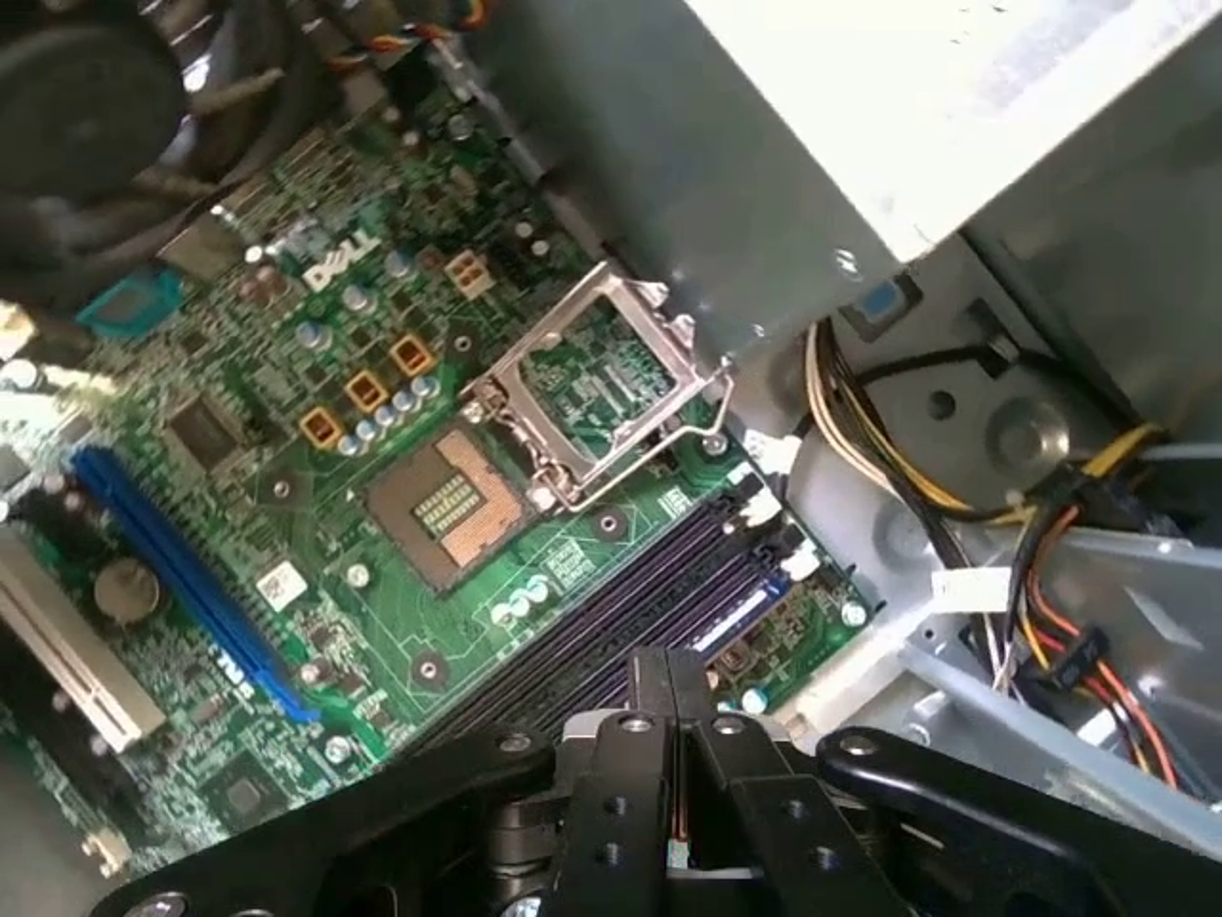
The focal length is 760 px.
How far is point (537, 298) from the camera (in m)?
0.244
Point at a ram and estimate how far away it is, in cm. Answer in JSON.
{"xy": [743, 612], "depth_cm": 22.6}
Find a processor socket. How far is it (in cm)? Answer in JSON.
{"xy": [449, 501], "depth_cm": 24.2}
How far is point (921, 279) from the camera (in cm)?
25.8
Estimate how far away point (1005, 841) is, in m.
0.089
